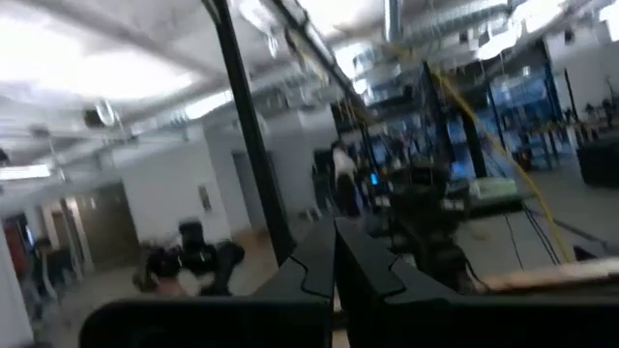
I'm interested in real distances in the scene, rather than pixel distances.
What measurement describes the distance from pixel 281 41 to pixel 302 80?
1124mm

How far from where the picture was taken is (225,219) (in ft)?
17.298

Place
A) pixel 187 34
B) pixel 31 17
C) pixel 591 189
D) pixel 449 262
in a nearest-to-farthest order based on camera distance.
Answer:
pixel 449 262
pixel 31 17
pixel 187 34
pixel 591 189

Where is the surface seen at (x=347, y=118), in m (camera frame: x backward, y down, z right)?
(-4.925, -0.909, 0.639)

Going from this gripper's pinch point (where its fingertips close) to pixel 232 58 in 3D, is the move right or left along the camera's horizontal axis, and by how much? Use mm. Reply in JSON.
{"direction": "left", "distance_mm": 195}

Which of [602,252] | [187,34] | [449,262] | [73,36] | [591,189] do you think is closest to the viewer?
[449,262]

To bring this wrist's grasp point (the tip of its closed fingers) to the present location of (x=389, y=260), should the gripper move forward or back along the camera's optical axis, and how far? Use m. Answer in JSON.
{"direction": "back", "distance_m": 0.036}

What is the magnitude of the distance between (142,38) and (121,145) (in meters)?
2.561

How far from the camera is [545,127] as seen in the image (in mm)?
4701

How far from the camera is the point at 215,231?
17.183ft

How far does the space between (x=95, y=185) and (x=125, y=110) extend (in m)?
1.351

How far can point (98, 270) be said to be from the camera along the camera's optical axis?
16.310 feet

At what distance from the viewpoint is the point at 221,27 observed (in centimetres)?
77.5

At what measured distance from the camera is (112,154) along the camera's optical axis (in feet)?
16.745

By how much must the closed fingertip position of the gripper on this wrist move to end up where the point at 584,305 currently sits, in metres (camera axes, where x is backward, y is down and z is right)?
(0.073, -0.004, 0.021)

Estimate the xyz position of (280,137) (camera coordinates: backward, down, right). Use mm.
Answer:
(-4954, -609, -411)

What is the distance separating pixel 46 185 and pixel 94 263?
142.7cm

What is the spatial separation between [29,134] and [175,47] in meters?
2.479

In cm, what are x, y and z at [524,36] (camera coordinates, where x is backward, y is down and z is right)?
(-472.4, -213.5, 331.7)

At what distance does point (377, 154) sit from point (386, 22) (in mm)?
1714

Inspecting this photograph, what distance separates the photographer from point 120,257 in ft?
16.382

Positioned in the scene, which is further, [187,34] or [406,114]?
[406,114]

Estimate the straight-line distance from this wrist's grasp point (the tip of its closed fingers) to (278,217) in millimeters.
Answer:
666

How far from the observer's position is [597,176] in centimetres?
389.5

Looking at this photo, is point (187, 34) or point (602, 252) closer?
point (602, 252)

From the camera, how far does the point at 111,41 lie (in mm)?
3149
